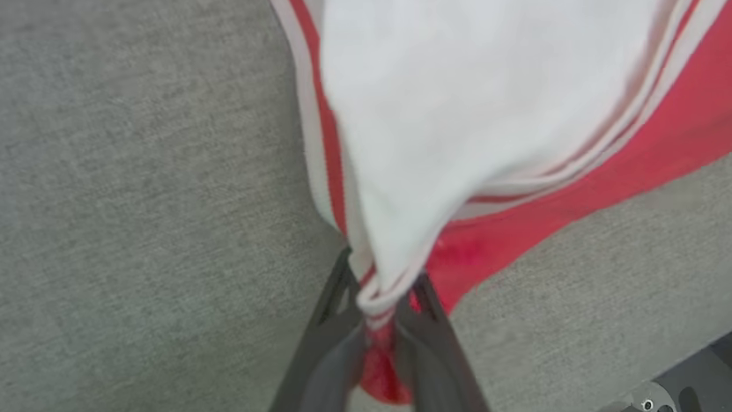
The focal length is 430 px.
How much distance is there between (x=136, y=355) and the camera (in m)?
0.113

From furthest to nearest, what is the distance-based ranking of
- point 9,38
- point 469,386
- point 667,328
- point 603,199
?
point 667,328, point 603,199, point 9,38, point 469,386

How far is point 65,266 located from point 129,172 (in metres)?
0.029

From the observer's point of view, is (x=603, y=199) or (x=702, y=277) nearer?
(x=603, y=199)

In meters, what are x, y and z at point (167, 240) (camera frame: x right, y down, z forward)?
(-0.052, 0.009, 0.112)

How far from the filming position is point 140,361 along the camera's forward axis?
0.113 meters

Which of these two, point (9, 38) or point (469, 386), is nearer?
point (469, 386)

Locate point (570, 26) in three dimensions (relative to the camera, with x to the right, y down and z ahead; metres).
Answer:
(0.057, -0.050, 0.121)

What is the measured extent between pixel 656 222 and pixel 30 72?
0.196 m

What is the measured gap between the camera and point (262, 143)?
0.117 m

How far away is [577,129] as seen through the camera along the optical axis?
0.120 metres

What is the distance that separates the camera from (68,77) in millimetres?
105

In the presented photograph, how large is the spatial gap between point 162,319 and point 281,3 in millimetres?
90

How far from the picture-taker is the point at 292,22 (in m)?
0.115

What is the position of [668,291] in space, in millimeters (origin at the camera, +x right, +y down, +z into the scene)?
(115, 33, 160)

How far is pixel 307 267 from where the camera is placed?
0.401ft

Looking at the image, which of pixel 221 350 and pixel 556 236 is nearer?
pixel 221 350

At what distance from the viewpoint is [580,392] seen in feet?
0.519

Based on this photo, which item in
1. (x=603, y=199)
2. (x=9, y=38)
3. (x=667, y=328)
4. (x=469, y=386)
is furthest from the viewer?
(x=667, y=328)

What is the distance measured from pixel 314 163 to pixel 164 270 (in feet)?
0.161

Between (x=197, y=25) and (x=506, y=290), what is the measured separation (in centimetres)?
11.9

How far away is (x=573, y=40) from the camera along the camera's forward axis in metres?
0.121
